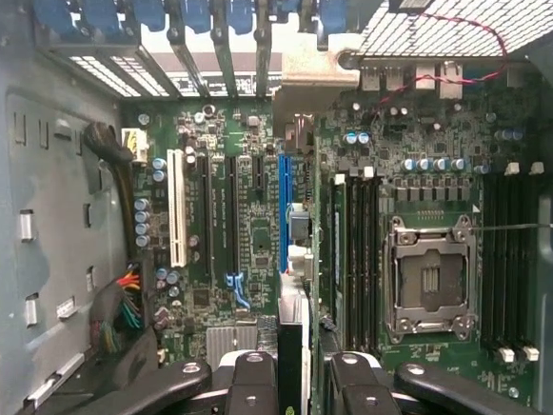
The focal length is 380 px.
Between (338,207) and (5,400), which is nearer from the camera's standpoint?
(5,400)

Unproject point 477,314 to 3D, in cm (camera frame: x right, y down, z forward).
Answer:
(16.4, 8.8, 30.2)

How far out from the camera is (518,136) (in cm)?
29.1

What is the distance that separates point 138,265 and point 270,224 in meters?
0.101

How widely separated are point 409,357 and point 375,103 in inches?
8.08

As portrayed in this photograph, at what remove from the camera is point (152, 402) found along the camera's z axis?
0.277 feet

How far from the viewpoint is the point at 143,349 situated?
0.241 m

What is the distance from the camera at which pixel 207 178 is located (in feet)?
0.920

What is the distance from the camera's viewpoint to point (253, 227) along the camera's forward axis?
290 millimetres

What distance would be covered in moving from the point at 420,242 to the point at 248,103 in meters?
0.171

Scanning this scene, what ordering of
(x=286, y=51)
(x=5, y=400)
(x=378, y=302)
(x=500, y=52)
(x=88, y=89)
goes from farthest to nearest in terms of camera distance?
(x=378, y=302) → (x=500, y=52) → (x=88, y=89) → (x=5, y=400) → (x=286, y=51)

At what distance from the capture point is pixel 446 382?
3.68 inches

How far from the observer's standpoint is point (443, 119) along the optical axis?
294mm

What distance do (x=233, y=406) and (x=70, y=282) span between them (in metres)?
0.160

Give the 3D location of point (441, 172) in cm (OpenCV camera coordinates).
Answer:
(13.0, -2.7, 29.6)

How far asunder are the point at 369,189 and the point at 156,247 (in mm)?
169

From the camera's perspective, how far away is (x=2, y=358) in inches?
5.77

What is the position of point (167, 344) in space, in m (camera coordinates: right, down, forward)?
(-0.086, 0.107, 0.291)

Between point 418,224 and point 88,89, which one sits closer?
point 88,89

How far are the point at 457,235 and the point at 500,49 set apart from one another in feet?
0.445

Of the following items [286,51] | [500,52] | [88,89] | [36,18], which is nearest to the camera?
[286,51]

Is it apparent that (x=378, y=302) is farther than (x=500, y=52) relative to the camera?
Yes

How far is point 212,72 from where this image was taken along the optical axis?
0.224 m
